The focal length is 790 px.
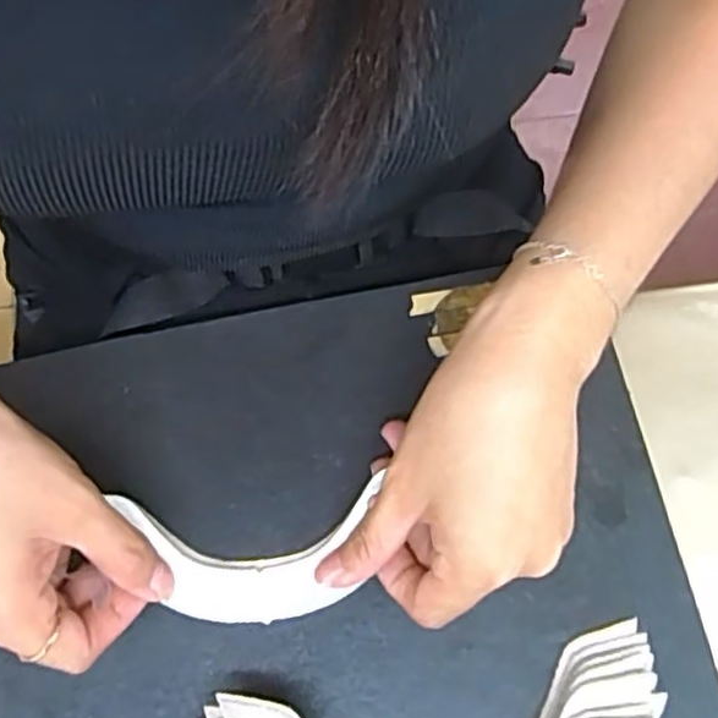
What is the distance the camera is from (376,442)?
34.6 cm

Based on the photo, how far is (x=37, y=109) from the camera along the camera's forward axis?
0.231m

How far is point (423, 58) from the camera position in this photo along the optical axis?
21.9cm

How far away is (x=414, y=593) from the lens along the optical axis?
0.300 metres

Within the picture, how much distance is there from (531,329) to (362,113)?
10.2 centimetres

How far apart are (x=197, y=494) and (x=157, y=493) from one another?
17 millimetres

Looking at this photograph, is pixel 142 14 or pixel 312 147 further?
pixel 312 147

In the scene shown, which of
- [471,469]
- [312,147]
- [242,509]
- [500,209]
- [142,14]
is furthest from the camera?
[500,209]

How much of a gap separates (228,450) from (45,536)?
0.095 m

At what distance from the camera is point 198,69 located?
0.218 metres

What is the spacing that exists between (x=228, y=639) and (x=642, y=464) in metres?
0.192

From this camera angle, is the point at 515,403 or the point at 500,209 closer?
the point at 515,403

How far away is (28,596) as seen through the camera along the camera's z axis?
0.270 meters

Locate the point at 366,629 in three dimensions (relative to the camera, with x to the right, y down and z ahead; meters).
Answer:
(0.003, 0.111, 0.326)

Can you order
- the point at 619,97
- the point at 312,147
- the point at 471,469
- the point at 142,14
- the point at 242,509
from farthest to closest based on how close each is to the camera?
the point at 242,509 > the point at 619,97 > the point at 471,469 > the point at 312,147 > the point at 142,14

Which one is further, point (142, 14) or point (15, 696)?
point (15, 696)

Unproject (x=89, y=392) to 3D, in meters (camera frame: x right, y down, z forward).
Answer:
(-0.122, 0.015, 0.356)

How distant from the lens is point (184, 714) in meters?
0.313

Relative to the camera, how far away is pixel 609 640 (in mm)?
320

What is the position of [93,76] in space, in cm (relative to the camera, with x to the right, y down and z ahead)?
(-7.5, -8.0, 22.2)

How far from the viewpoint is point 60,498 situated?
0.278 m

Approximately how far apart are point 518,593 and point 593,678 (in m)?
0.042

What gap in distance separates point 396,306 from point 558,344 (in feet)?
0.344
